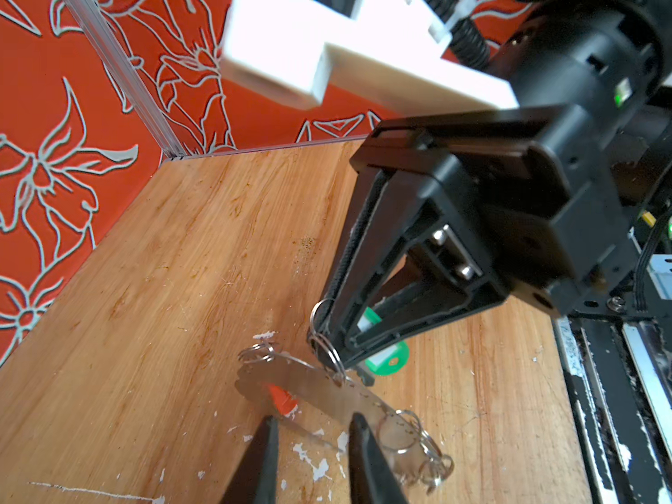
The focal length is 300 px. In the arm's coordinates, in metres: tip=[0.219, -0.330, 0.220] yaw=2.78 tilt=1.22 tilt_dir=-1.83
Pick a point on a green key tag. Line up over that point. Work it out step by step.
Green key tag: pixel (385, 363)
Where the gripper would land: (382, 502)
Gap right in the image ~ 0.025 m
Gap up in the image ~ 0.037 m
Image right, in the arm's axes = (cos(yaw), sin(yaw)) = (cos(2.78), sin(2.78)) = (-0.935, 0.354)
Image up, in the arm's axes = (-sin(yaw), cos(yaw)) = (-0.354, -0.935)
Move = gap right * image right + gap up * image up = 0.025 * (-0.935, 0.354) + 0.037 * (-0.354, -0.935) = (-0.036, -0.026) m
Goal = tip + move = (0.219, -0.330) + (-0.036, -0.026) = (0.183, -0.356) m
Length of the move = sqrt((-0.036)**2 + (-0.026)**2) = 0.044 m
Lined up before the move (within 0.02 m)? 0.044 >= 0.02, so no
